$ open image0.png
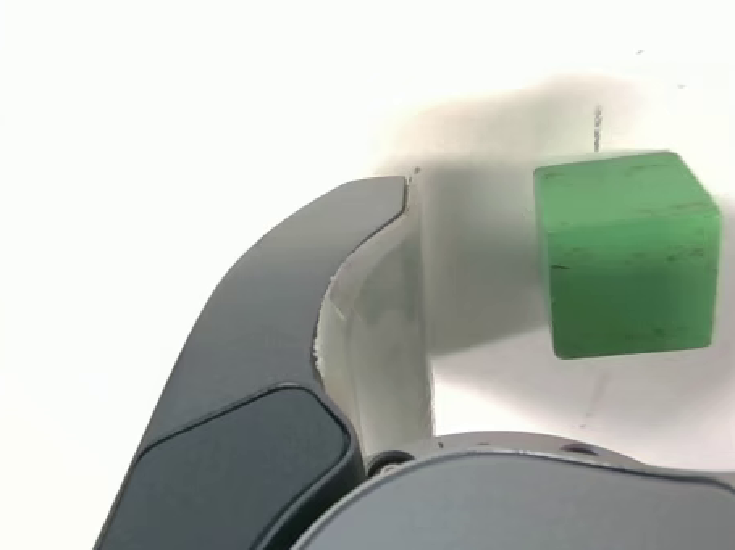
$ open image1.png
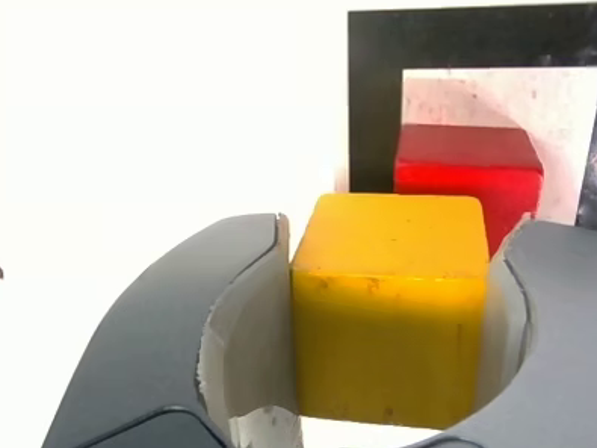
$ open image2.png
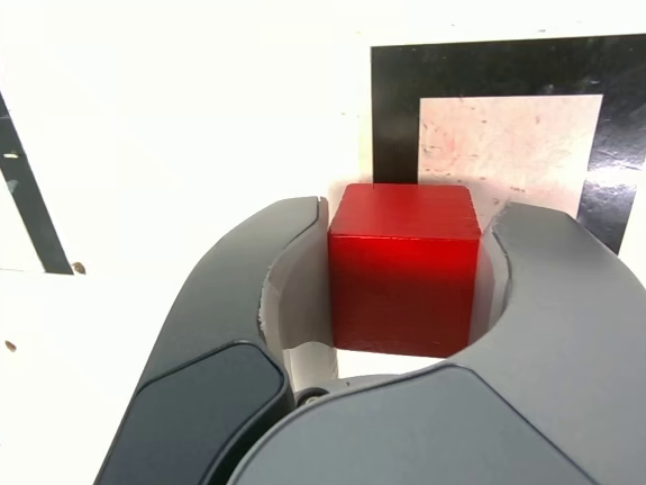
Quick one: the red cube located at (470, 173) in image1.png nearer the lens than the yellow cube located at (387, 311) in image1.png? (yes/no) no
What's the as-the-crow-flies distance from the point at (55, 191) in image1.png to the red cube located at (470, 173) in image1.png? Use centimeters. It comes to 16.9 centimeters.
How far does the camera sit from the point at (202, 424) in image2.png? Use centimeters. It's about 6.3 centimeters away.
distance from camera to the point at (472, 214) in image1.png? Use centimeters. Its depth is about 13.7 centimeters.
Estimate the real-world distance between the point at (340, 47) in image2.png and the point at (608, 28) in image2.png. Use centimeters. ~8.8 centimeters
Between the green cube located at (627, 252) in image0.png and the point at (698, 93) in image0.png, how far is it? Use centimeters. I'd say 5.6 centimeters.
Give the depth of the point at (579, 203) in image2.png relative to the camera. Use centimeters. 16.6 centimeters.
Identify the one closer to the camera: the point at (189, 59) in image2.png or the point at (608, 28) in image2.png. The point at (608, 28) in image2.png is the nearer one.
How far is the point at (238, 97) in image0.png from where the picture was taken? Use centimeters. Somewhere near 18.2 centimeters.
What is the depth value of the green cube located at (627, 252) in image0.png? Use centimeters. It's roughly 14.3 centimeters from the lens.
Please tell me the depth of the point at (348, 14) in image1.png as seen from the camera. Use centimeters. It's 19.5 centimeters away.
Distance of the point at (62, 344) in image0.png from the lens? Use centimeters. About 24.4 centimeters from the camera.
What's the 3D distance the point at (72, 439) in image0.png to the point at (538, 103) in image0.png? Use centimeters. It's about 22.8 centimeters.
